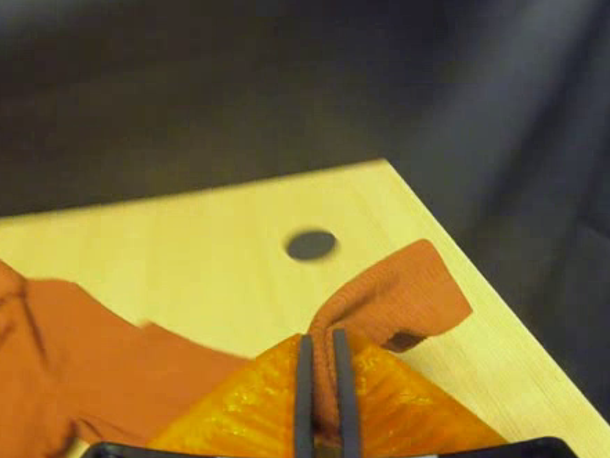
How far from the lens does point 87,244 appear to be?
477 millimetres

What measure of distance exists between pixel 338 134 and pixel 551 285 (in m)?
0.518

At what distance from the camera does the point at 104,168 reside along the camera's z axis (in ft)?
1.638

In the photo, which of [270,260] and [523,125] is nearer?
[270,260]

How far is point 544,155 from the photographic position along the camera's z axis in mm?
598

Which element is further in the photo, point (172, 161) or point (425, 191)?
point (425, 191)

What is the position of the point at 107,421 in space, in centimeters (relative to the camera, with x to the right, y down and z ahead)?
(-14.8, 17.3, 28.9)

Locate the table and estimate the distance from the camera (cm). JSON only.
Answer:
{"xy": [212, 249], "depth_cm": 46.2}

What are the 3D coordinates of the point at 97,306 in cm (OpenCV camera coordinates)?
(-19.8, 9.2, 39.4)

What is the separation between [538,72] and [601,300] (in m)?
0.439

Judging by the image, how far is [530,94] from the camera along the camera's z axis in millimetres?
522

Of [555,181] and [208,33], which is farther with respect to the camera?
[555,181]

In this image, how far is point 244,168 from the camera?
0.548 m

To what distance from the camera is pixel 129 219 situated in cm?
51.5

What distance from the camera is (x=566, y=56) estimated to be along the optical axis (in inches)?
18.94

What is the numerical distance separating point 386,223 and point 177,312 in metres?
0.238

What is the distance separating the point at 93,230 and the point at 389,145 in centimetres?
39.2

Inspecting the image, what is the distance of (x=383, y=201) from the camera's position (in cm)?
50.8
